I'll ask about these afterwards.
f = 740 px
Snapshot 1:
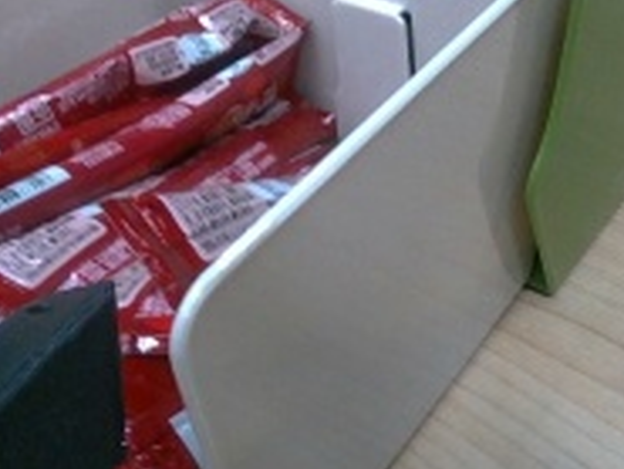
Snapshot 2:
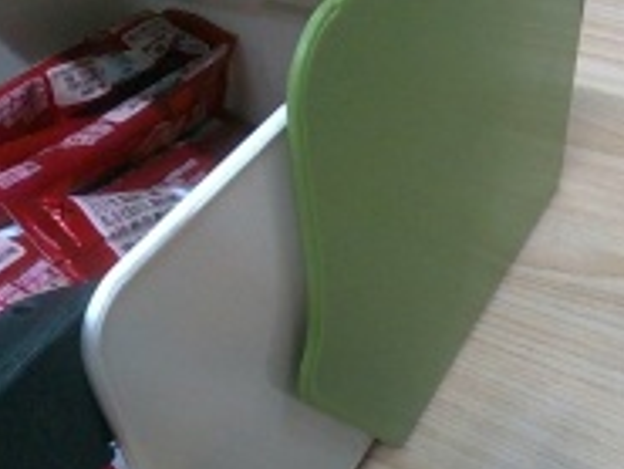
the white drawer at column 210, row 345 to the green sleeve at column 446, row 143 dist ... 76mm
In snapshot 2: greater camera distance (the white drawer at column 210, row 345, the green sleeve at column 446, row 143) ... The green sleeve
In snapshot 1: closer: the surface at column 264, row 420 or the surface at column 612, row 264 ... The surface at column 264, row 420
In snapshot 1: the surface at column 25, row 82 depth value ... 210mm
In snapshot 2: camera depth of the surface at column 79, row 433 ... 81mm
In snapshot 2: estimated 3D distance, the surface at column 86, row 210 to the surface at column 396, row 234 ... 74mm
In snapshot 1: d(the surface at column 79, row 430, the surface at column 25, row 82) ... 155mm
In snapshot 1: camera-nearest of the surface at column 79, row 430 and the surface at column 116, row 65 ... The surface at column 79, row 430
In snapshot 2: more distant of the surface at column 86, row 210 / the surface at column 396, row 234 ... The surface at column 86, row 210
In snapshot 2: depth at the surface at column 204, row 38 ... 220mm
